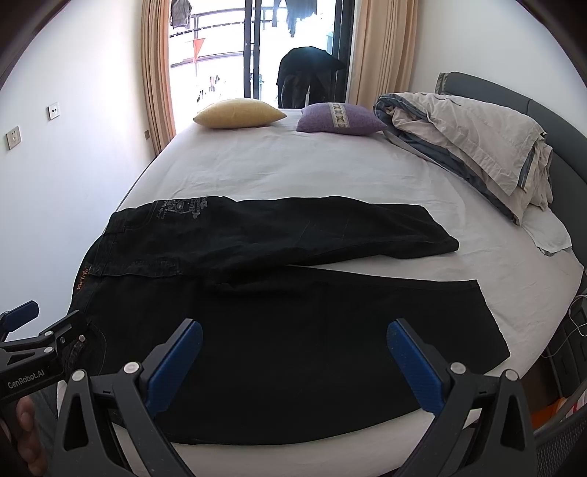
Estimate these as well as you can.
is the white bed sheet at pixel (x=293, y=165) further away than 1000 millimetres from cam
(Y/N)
N
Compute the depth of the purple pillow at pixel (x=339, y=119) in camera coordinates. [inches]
around 35.8 inches
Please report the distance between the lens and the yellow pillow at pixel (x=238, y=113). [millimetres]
around 880 millimetres
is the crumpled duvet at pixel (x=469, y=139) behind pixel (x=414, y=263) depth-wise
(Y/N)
Y
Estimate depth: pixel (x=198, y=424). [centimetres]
around 17.8 centimetres
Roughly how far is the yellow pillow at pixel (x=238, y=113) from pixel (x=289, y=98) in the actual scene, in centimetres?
around 137.3 centimetres
